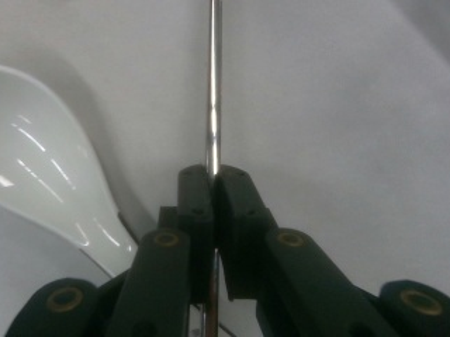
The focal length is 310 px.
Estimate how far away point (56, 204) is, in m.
0.108
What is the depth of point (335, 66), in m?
0.112
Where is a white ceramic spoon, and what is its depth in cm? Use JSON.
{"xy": [11, 141], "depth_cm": 10.3}
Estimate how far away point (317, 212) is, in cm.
11.5
